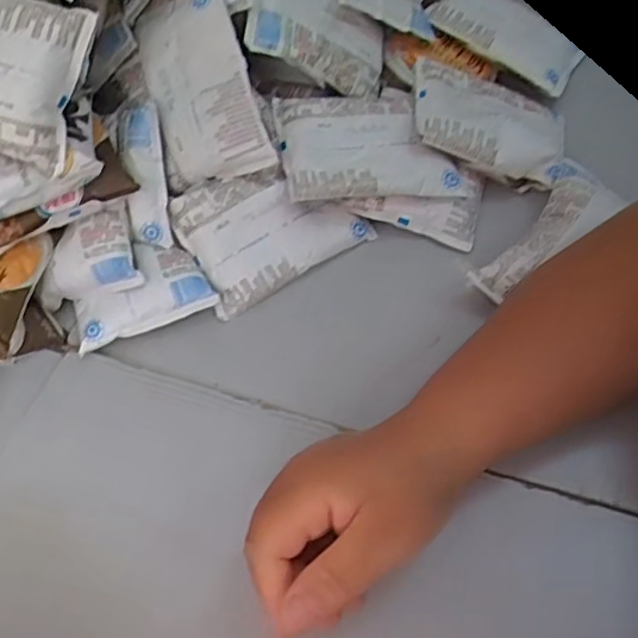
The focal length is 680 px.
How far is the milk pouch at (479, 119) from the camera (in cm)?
50.3
